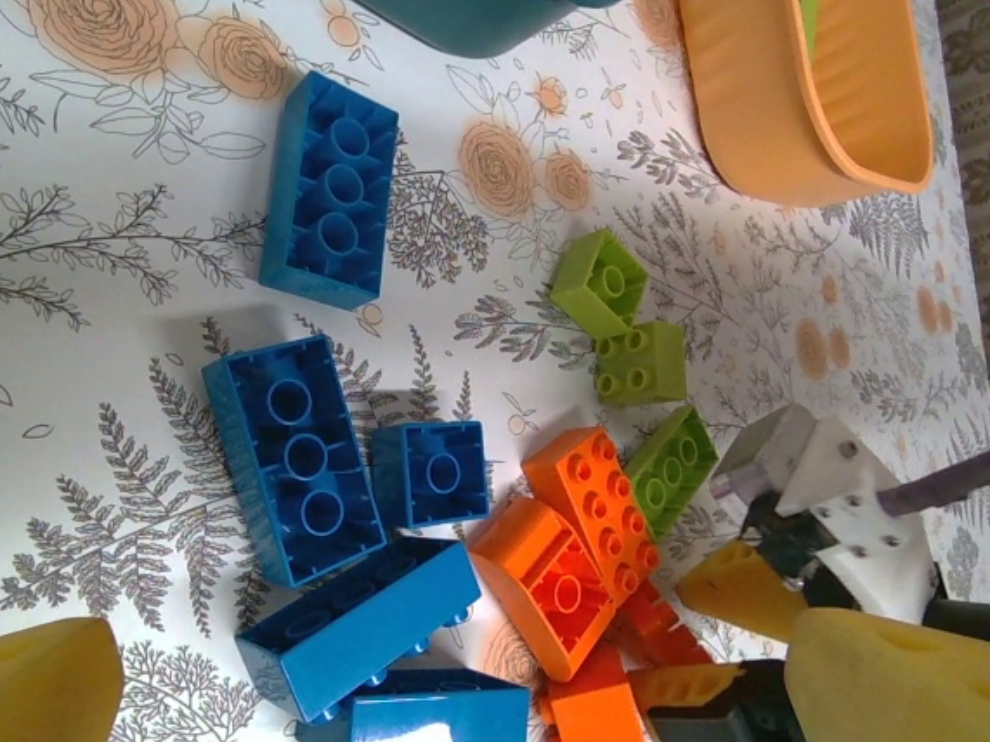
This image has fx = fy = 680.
How far ahead along the tool axis is the blue lego seen at (337, 139) from the TCP? A rough figure will do. Use a full sentence.
Answer:
The forward offset of the blue lego seen at (337, 139) from the gripper's fingertips along the approach axis is 16 centimetres.
Fingertips to the light green lego seen at (599, 283): how far? A rough figure will do. Use a full sentence.
Answer:
From the end effector fingertips to the light green lego seen at (599, 283) it is 21 centimetres.
The blue lego seen at (337, 139) sits on which side of the fingers, left or right? Use a full sentence.
Answer:
Relative to my fingers, the blue lego seen at (337, 139) is on my left.
How should I move, left or right, to get my gripper in line with the blue brick seen at (333, 642)? Use a full sentence.
Answer:
For alignment with the blue brick seen at (333, 642), the direction of travel is left.
Project the fingertip-to-blue brick seen at (333, 642) vector onto the approach axis: how long is it? A rough figure will do. Use a full sentence.
Answer:
Only counting the approach direction, the blue brick seen at (333, 642) is forward of the fingertip plane by 6 centimetres.
by how far is the blue lego seen at (337, 139) above or below the gripper axis in the wrist cam image
A rough figure will do. Use a full sentence.
Answer:
On the wrist cam picture, the blue lego seen at (337, 139) is away from where the fingers aim, vertically, by 5 centimetres up.
